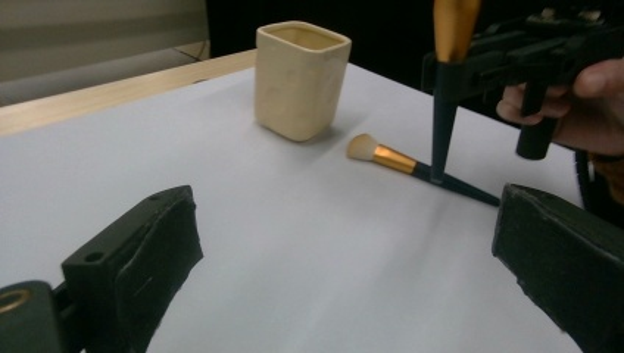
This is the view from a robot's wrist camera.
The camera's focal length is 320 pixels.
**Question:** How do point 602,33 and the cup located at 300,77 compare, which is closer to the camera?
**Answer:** That's point 602,33.

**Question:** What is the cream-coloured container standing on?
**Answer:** A white tabletop

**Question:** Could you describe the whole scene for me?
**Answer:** A white work surface with a light wooden edge holds a cream, rounded-square cup and a brush with a gold band and dark handle. On the right, a hand is by a black mechanical device, with a second dark-handled, gold-banded brush hanging upright from it. Two dark gripper fingers frame the view from the lower left and right.

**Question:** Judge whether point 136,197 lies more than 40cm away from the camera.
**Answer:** No

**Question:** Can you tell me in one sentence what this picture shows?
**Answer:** A cream-coloured cup and a makeup brush sit on a white surface while a hand at the right is by a black device with another brush at it.

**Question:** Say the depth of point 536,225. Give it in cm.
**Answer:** 7.6cm, roughly.

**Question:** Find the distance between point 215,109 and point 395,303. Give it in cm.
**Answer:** Around 30.2cm.

